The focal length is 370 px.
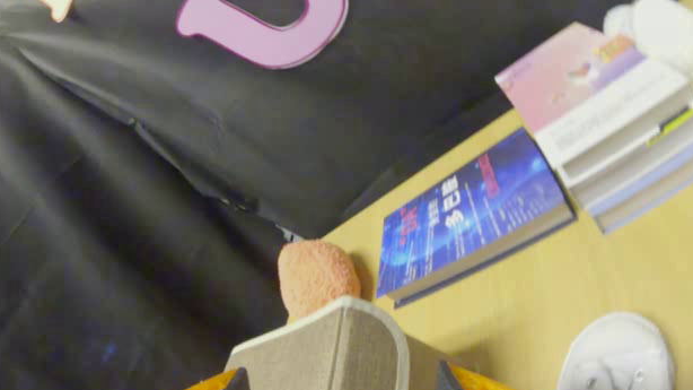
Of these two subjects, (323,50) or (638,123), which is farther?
(323,50)

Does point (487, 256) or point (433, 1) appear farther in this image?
point (433, 1)

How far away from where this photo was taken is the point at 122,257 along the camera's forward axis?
2.291ft

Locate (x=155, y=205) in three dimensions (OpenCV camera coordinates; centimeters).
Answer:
(-46.1, 1.8, 81.1)

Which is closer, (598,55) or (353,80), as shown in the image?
(598,55)

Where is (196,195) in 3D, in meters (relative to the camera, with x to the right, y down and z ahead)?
(-0.384, -0.007, 0.900)

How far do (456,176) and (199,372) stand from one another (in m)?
0.657

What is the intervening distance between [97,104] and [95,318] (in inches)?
25.77

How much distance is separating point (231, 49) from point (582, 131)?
0.666 m

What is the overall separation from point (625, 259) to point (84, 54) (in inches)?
46.13

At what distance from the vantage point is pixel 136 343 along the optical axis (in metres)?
0.606

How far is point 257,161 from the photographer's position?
0.875 m

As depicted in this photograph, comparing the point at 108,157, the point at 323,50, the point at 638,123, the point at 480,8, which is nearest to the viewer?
the point at 638,123

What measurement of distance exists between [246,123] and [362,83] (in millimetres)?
292

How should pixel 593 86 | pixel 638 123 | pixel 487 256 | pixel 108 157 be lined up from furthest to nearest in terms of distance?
pixel 108 157, pixel 487 256, pixel 593 86, pixel 638 123

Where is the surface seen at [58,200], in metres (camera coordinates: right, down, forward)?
(-0.674, -0.007, 0.676)

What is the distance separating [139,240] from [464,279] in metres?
0.703

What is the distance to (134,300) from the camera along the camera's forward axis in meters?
0.656

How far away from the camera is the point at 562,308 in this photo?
0.956 feet

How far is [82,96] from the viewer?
32.54 inches

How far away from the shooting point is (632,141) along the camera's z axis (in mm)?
252

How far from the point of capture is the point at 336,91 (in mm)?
723

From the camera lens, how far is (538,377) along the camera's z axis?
0.258 meters
